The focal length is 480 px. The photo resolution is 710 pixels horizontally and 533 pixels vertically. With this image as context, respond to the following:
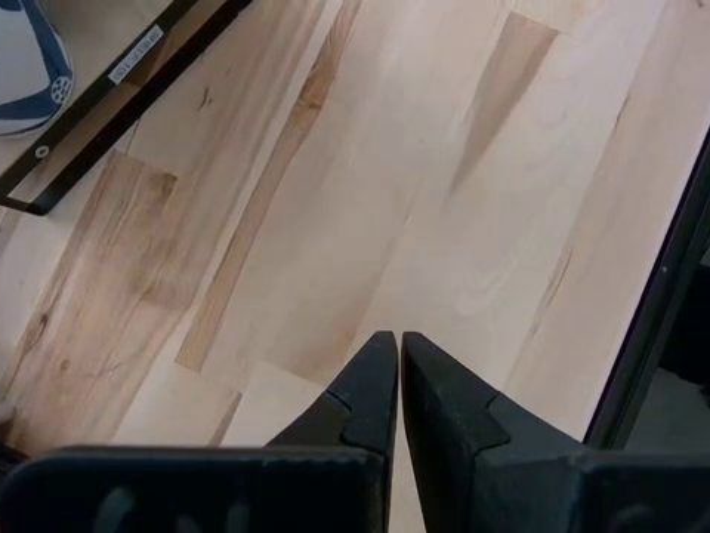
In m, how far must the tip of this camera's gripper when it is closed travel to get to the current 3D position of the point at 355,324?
0.165

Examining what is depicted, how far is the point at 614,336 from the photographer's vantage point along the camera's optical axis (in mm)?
268

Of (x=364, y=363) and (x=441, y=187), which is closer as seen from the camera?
(x=364, y=363)

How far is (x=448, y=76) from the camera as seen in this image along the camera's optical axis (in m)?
0.283

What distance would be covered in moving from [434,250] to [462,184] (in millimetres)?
42

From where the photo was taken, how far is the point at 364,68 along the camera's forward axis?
285mm

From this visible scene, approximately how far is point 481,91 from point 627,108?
0.283ft

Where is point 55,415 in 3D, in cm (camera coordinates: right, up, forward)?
(-17.2, -8.5, 27.4)

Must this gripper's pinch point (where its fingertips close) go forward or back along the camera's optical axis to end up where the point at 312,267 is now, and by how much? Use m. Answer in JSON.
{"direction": "forward", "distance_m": 0.167}

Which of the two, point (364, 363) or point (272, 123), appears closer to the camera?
point (364, 363)

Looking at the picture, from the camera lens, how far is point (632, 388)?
0.266 m

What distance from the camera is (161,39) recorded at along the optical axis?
261 mm

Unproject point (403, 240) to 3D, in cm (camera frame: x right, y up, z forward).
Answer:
(2.8, 1.5, 27.6)

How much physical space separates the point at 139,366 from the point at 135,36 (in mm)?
177

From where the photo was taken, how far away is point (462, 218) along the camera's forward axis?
0.906ft

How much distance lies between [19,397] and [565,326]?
12.44 inches

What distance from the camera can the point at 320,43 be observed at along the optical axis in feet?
0.941

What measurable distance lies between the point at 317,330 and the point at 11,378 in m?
0.180

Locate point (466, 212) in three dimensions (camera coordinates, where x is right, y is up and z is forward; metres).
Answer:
(0.065, 0.031, 0.276)

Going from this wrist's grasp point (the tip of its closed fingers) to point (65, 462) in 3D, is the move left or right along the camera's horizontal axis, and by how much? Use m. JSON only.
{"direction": "left", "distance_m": 0.032}

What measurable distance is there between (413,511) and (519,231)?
169 millimetres

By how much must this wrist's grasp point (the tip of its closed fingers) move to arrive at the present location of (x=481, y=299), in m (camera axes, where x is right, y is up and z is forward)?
(0.061, 0.001, 0.163)

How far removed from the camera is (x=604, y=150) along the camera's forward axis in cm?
27.6

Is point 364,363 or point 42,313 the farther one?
point 42,313

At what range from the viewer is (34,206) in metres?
0.275
